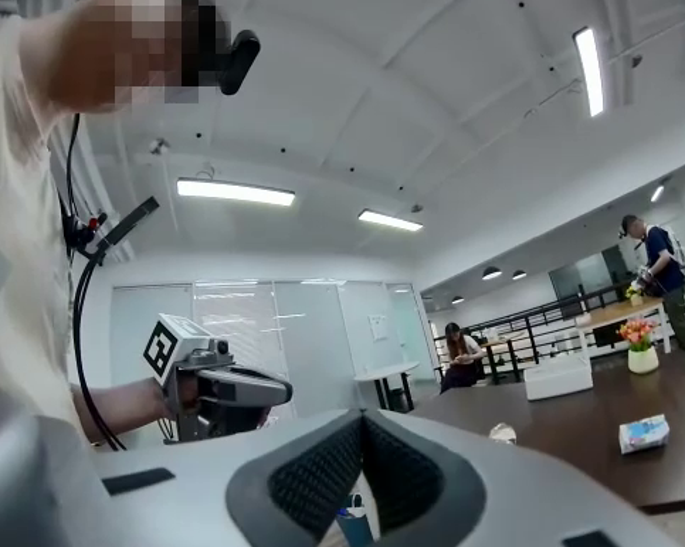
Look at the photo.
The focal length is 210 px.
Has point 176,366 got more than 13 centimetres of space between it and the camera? yes
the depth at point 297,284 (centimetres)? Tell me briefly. In camera coordinates, point 297,284 has a depth of 344.1 centimetres.
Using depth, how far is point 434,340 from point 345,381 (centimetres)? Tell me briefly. Point 345,381 lies at a distance from point 434,340 of about 251.8 centimetres.
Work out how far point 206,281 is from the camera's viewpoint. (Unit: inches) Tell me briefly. The range from the camera to point 206,281 is 109.9 inches.
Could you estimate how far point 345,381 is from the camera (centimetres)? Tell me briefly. From where the picture was taken, point 345,381 is about 308.4 centimetres away.
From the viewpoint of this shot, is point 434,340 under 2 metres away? no
